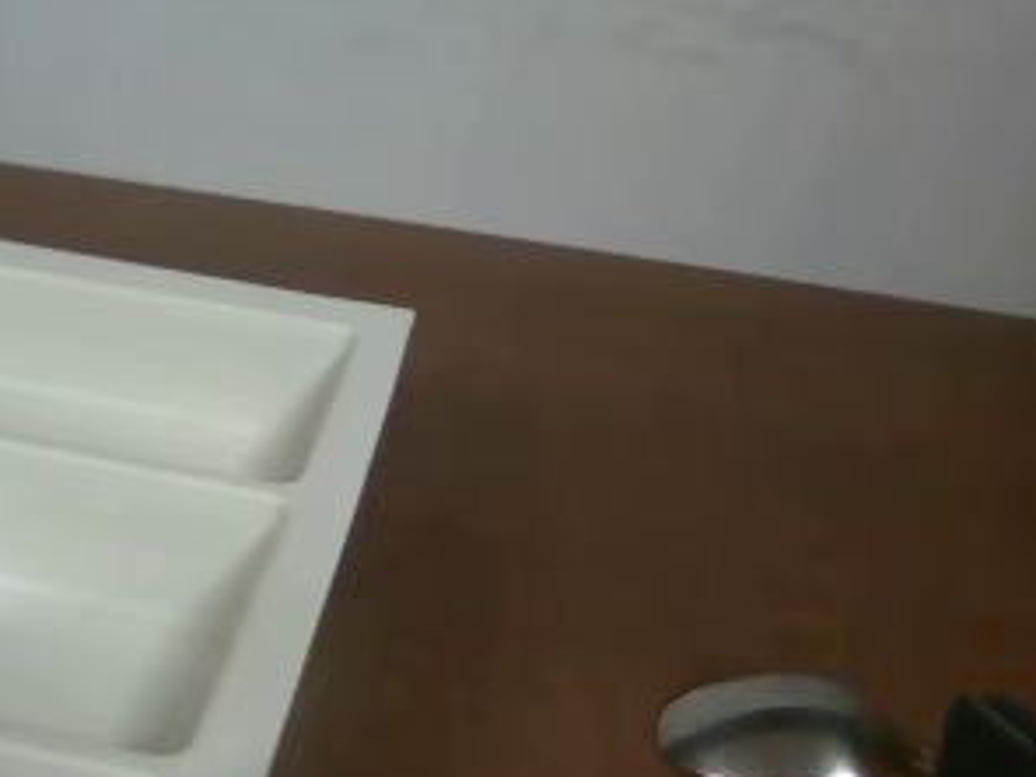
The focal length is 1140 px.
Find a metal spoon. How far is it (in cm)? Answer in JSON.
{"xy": [782, 729], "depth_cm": 32.8}
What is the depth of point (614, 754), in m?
0.315
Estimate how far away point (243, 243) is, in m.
0.581
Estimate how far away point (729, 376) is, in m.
0.514
